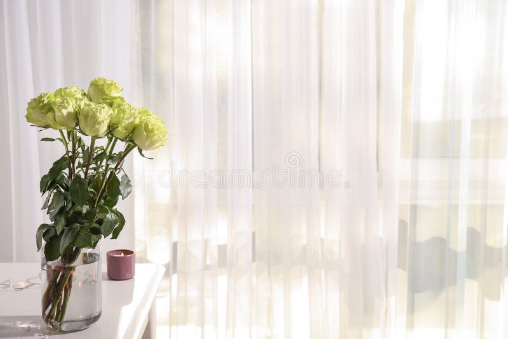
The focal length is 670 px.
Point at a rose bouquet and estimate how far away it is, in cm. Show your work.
Position in the image: (85, 176)
Endpoints: (51, 325), (106, 79)
Span in pixels = √((106 − 51)² + (325 − 79)²) = 252 px
True span ≈ 47.5 cm
Depth = focal length × true span ÷ span in pixels = 670 × 47.5 ÷ 252 = 126.3 cm
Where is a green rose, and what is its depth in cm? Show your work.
Position in the image: (149, 131)
Endpoints: (145, 108), (152, 148)
Span in pixels = √((152 − 145)² + (148 − 108)²) = 41 px
True span ≈ 7.5 cm
Depth = focal length × true span ÷ span in pixels = 670 × 7.5 ÷ 41 = 122.6 cm
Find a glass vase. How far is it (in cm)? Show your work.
Position in the image: (72, 289)
Endpoints: (64, 330), (79, 248)
Span in pixels = √((79 − 64)² + (330 − 248)²) = 83 px
True span ≈ 16.0 cm
Depth = focal length × true span ÷ span in pixels = 670 × 16.0 ÷ 83 = 129.2 cm
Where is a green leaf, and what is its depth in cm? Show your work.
Position in the image: (79, 191)
Endpoints: (77, 176), (80, 205)
Span in pixels = √((80 − 77)² + (205 − 176)²) = 29 px
True span ≈ 5.4 cm
Depth = focal length × true span ÷ span in pixels = 670 × 5.4 ÷ 29 = 124.8 cm
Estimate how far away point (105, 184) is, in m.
1.29
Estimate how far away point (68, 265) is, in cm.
127.0
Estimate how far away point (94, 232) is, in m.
1.27
